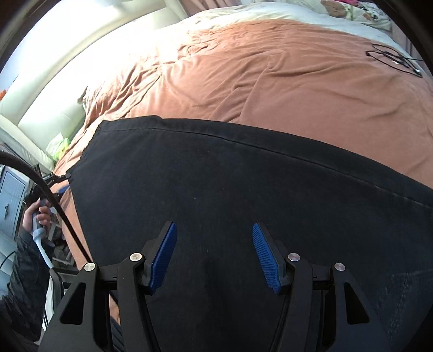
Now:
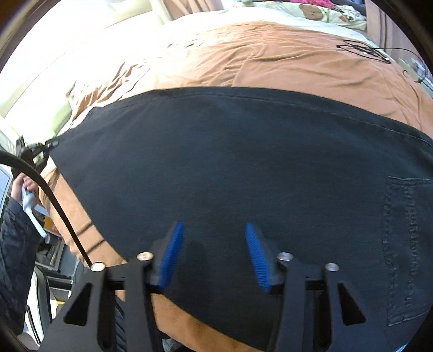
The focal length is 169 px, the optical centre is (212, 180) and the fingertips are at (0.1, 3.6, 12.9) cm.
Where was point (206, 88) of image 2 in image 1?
[208, 123]
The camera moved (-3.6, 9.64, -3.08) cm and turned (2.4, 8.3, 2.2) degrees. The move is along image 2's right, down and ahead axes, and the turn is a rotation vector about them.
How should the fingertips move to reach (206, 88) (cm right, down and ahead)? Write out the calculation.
In image 1: (208, 123)
Lens distortion: too large to triangulate
Depth by eye ≈ 28.4 cm
Right of the camera ≈ -1.3 cm
Down from the camera ≈ -17.5 cm
Offset = (right, down, depth) - fingertips = (-1.3, -17.5, 28.4) - (0.1, 3.6, 12.9) = (-1.4, -21.1, 15.5) cm
If I closed now, would that point be between the fingertips? no
